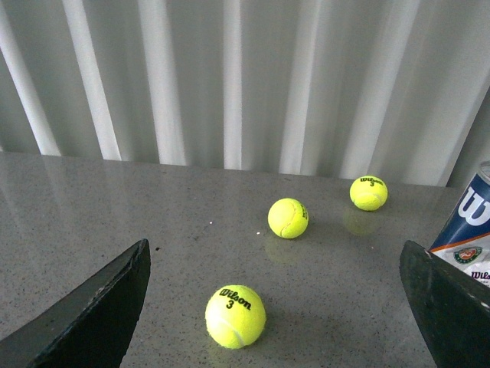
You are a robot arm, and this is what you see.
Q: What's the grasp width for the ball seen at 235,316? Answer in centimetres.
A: approximately 6.9 cm
